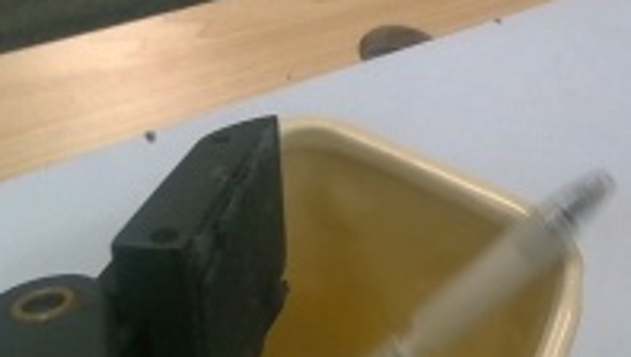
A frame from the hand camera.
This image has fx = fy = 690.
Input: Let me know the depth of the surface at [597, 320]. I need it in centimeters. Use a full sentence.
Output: The surface at [597, 320] appears at a camera distance of 25.9cm.
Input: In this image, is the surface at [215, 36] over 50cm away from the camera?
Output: no
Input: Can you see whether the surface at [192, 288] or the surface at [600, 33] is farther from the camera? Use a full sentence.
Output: Of the surface at [192, 288] and the surface at [600, 33], the more distant from the viewpoint is the surface at [600, 33].
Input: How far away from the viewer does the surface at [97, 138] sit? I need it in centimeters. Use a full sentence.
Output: Measured from the camera, the surface at [97, 138] is 33.5cm away.
